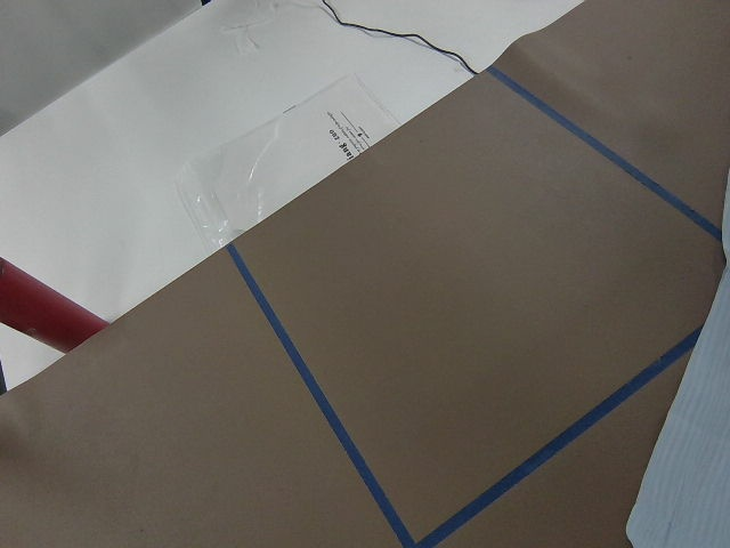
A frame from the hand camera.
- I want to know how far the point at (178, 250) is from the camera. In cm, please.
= 81.1
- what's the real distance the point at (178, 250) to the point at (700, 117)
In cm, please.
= 70.3
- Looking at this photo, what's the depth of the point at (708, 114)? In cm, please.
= 57.0
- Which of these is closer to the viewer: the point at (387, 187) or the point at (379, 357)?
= point at (379, 357)
